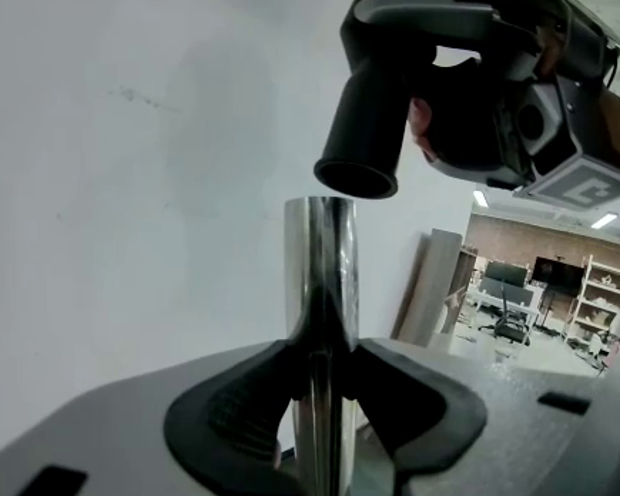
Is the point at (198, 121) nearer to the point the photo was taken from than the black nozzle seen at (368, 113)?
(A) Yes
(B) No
B
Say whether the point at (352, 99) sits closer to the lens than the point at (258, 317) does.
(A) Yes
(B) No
A
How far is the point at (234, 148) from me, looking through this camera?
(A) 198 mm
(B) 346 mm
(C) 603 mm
B
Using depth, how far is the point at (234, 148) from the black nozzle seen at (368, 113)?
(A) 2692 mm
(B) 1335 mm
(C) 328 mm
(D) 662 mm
C
